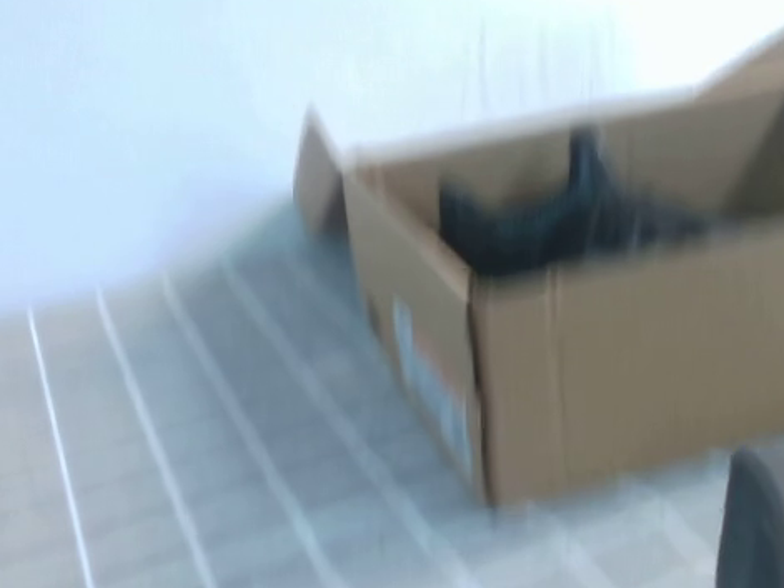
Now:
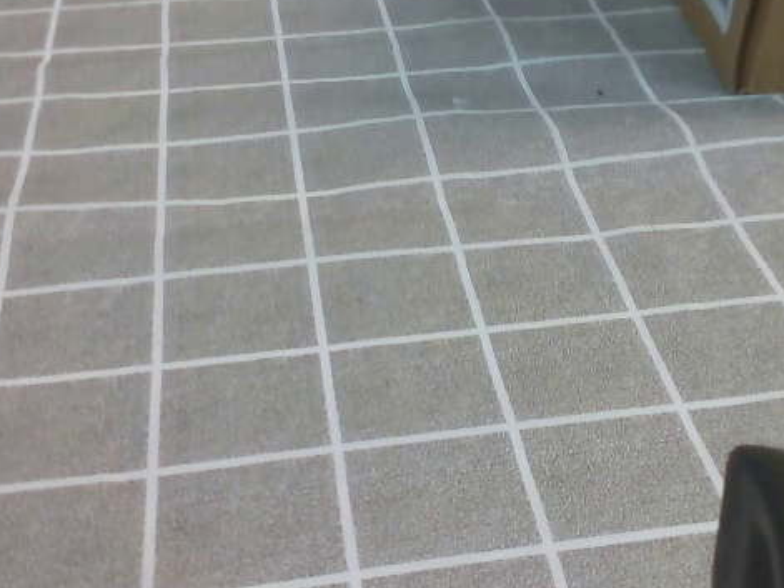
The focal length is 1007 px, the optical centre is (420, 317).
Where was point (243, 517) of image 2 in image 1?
out of view
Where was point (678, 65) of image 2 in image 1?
[442, 498]
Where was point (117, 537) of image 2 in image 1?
out of view
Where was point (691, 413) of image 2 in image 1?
out of view
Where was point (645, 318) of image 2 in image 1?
out of view
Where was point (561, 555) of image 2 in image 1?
out of view
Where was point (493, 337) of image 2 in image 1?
out of view
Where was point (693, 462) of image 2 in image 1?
out of view
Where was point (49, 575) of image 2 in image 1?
out of view
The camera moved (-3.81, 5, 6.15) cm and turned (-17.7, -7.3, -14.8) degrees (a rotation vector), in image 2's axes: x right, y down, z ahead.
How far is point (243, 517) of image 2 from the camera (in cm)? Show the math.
In image 1: out of view, so can't triangulate
Depth by eye ≈ 25.5 cm
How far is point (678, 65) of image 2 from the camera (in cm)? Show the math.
In image 1: (442, 498)
Lens distortion: small
Corrected for the turn = (442, 498) rotated by (17.7, 7.3, 14.8) degrees = (563, 204)
Disparity in y = 204 − 65 = 139 px
Pixels from centre = 204 − 317 = -113 px
Depth = (focal length × move down − pixels from centre × move ahead) / disparity = (1007 × 5 − (-113) × 6.15) / 139 = (5035 − (-694.95)) / 139 = 5729.95 / 139 = 41.2 cm
